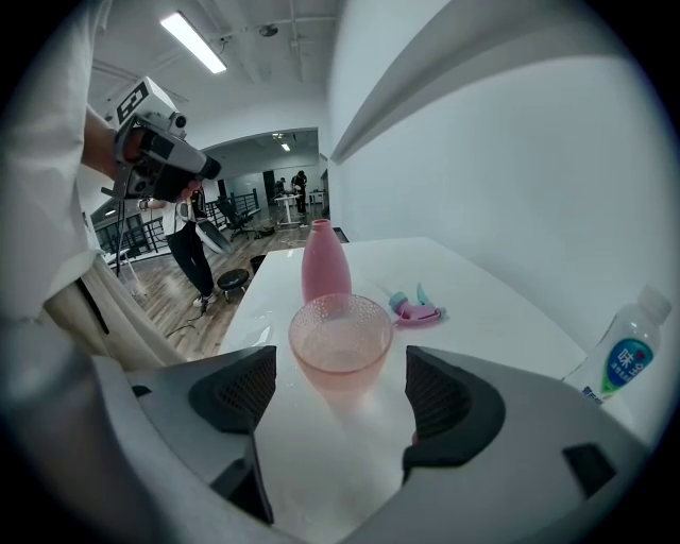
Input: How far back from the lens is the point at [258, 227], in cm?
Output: Roughly 382.9 centimeters.
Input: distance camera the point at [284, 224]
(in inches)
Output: Roughly 168.4 inches.
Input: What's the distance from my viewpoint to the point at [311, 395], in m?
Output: Roughly 0.157 meters.
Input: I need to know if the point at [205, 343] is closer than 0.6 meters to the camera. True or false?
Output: False.
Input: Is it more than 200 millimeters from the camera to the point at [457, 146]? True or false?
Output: True.
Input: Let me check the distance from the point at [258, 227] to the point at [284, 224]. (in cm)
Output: Roughly 72.3 centimeters.
